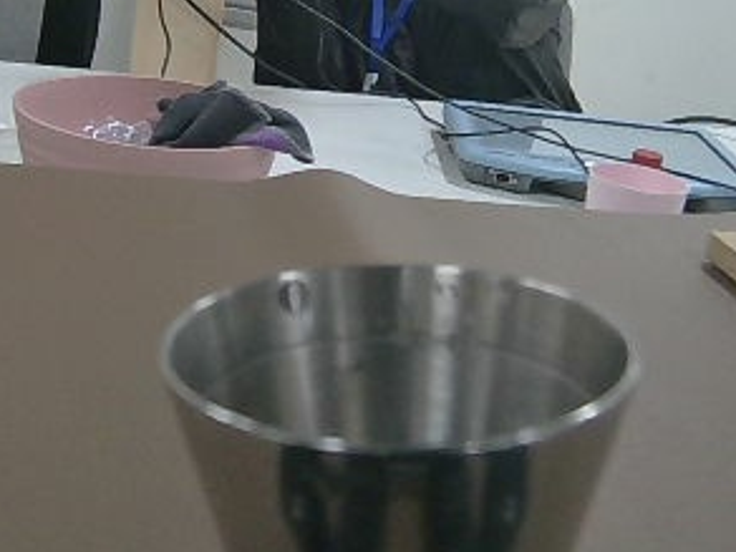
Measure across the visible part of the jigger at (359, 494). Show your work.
True size ~ 3.7 cm
Edges: (205, 494), (591, 494)
Size in pixels = 591 - 205 = 386 px
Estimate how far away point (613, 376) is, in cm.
11.7
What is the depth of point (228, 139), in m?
0.79
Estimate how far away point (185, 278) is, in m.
0.55
